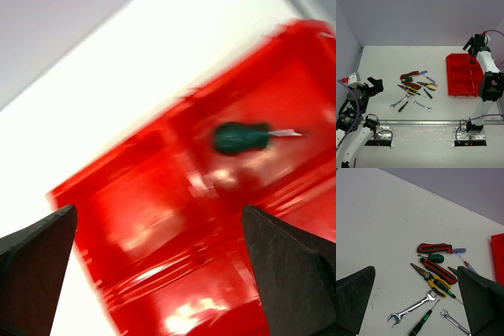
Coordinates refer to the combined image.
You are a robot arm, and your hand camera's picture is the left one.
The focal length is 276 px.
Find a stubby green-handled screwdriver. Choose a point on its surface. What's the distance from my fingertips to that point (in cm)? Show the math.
Where the fingertips would meet: at (157, 213), depth: about 14.9 cm
Stubby green-handled screwdriver: at (241, 137), depth: about 30.5 cm
Forward = object depth - fingertip depth = 30.5 - 14.9 = 15.6 cm
Right of the fingertips: about 9.2 cm
Down from the fingertips: about -5.9 cm
Straight-line distance = sqrt(forward^2 + right^2 + down^2) = sqrt(15.6^2 + 9.2^2 + (-5.9)^2) = 19.0 cm
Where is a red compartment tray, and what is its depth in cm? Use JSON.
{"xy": [143, 203], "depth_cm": 33.3}
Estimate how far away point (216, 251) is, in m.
0.234
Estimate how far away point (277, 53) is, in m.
0.241
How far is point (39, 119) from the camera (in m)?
0.378
